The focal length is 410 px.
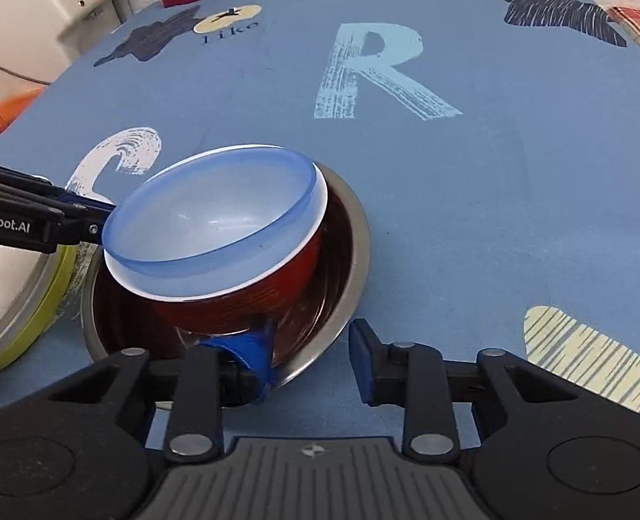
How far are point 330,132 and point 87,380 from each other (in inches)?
10.16

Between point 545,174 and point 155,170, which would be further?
point 155,170

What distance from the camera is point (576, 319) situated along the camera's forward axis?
0.175m

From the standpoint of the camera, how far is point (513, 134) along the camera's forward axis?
26.0 cm

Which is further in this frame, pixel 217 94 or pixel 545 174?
pixel 217 94

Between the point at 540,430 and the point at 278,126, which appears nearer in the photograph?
the point at 540,430

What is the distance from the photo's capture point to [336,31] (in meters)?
0.414

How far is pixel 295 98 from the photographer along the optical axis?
335 mm

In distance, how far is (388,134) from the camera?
282 mm

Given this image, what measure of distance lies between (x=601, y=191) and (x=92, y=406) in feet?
0.905

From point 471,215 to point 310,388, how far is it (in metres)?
0.131

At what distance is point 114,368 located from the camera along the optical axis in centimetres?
8.0

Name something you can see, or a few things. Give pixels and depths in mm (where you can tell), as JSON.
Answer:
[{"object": "blue bowl", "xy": [216, 210]}, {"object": "blue tablecloth", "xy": [508, 196], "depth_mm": 228}, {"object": "metal bowl", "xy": [343, 274]}, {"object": "red bowl", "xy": [249, 290], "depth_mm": 129}]

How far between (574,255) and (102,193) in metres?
0.347

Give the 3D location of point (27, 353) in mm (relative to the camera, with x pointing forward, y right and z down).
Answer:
(221, -195, 67)

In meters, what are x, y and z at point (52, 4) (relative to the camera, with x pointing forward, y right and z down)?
(0.561, -0.531, -0.489)

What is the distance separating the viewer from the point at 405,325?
0.640 ft

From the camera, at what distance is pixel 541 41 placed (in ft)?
1.115
